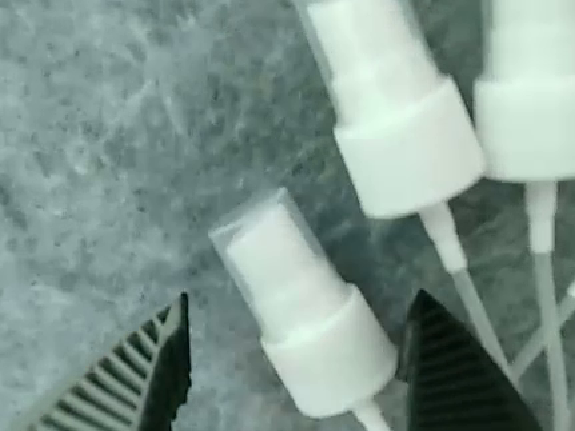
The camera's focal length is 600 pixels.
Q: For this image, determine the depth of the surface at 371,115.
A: 4.3 in.
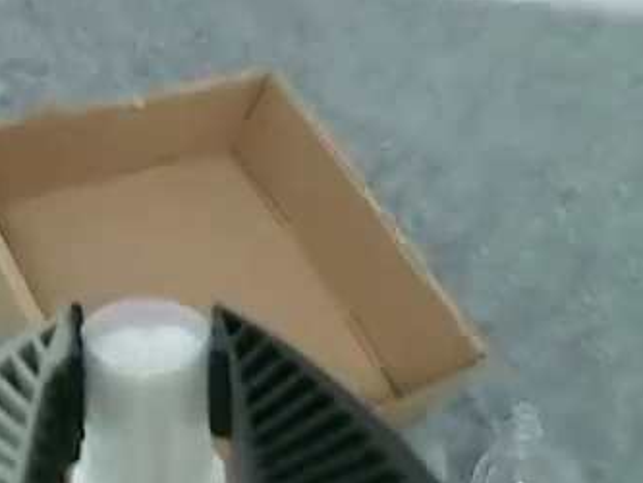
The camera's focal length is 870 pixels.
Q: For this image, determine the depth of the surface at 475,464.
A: 16.9 in.
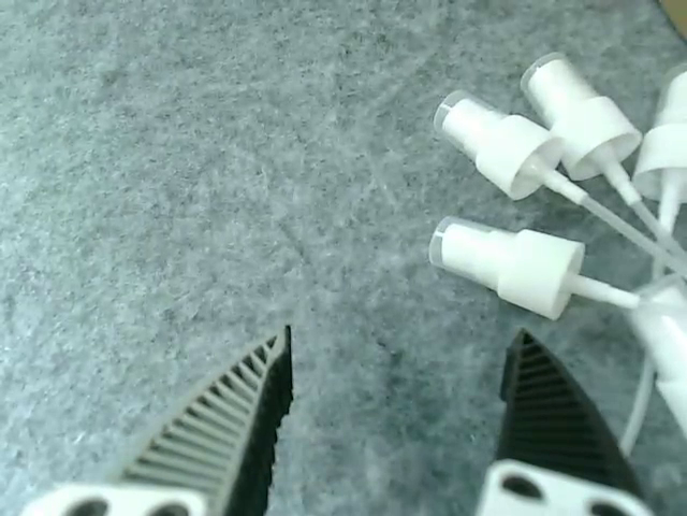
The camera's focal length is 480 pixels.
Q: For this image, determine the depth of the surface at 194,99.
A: 8.4 in.
